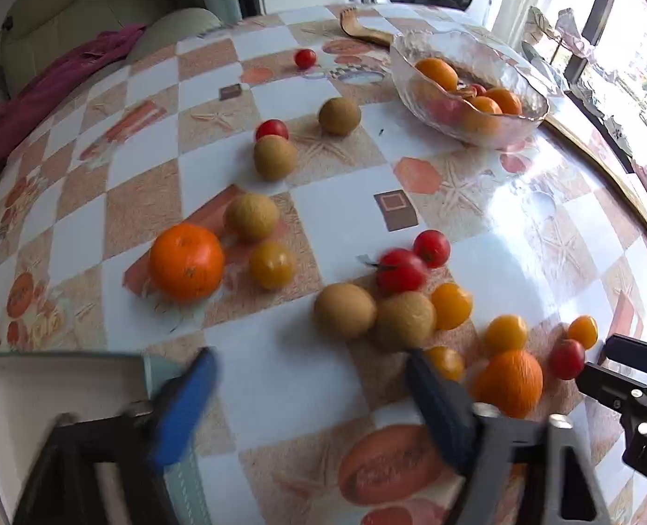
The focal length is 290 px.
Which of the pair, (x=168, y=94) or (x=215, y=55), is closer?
(x=168, y=94)

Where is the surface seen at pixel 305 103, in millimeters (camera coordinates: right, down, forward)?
(-12, -122, 195)

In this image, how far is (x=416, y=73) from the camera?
0.143 m

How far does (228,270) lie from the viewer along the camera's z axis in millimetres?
144

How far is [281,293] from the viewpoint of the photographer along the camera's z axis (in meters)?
0.139

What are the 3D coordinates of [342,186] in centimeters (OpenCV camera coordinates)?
(1.1, -4.4, 16.3)

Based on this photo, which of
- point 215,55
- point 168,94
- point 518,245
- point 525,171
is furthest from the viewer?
point 215,55

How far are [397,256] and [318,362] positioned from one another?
0.060 m

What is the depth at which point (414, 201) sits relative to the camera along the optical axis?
15.9 centimetres

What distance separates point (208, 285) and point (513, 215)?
7.22 inches

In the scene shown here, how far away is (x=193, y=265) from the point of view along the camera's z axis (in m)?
0.115

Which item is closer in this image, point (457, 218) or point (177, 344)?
point (177, 344)

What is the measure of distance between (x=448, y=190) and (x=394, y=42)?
0.386 ft

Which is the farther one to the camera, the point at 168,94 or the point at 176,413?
the point at 168,94

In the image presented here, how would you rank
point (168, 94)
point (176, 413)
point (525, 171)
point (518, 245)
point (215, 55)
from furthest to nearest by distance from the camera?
point (215, 55) → point (168, 94) → point (525, 171) → point (518, 245) → point (176, 413)

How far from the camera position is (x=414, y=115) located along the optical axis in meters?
0.190

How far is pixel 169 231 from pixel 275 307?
6.3 cm

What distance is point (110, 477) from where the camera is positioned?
0.092 meters

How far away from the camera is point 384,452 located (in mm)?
108

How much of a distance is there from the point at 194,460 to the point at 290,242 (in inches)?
4.83

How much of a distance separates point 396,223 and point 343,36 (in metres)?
0.249

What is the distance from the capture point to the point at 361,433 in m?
0.112

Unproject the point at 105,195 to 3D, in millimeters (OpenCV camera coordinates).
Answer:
(-163, -53, 168)
